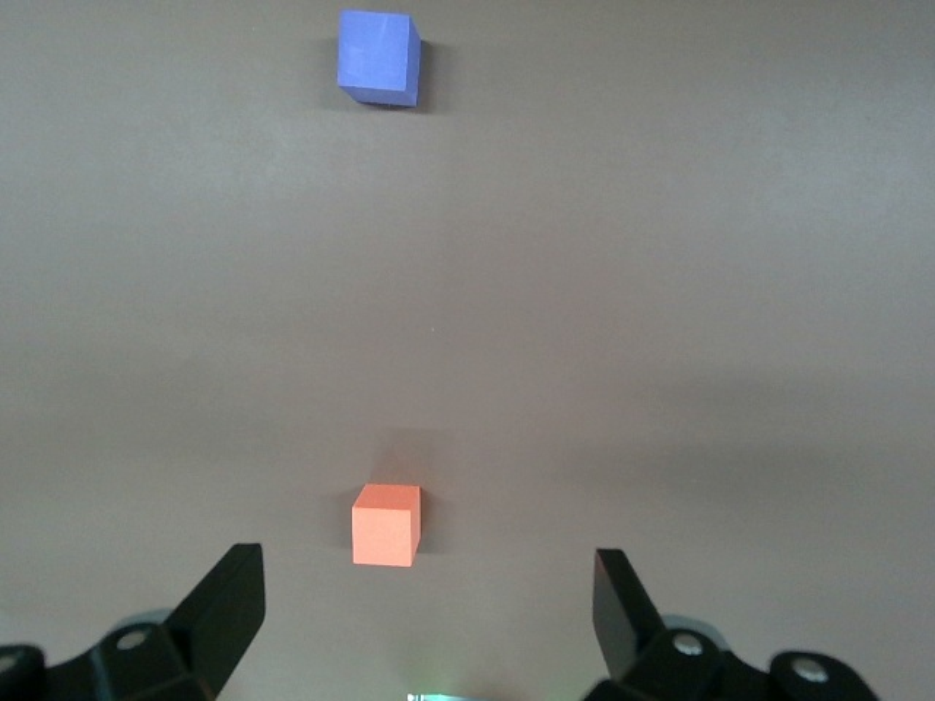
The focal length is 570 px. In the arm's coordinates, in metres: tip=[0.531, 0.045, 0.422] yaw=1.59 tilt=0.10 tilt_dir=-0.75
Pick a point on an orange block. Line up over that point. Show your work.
Orange block: at (384, 514)
Going straight down, the gripper lands at: (484, 334)
Gap right in the image ≈ -0.099 m
Gap up in the image ≈ -0.176 m
Image right, in the arm's axes = (cos(yaw), sin(yaw)) = (cos(1.59), sin(1.59)) = (-0.019, 1.000)
Image up, in the arm's axes = (-sin(yaw), cos(yaw)) = (-1.000, -0.019)
Move = gap right × image right + gap up × image up = -0.099 × (-0.019, 1.000) + (-0.176) × (-1.000, -0.019) = (0.178, -0.096) m
Target = tip + move = (0.531, 0.045) + (0.178, -0.096) = (0.709, -0.051) m
Distance to move = √(0.178² + (-0.096)²) = 0.202 m
Lined up before the move (within 0.02 m)? 0.202 ≥ 0.02, so no
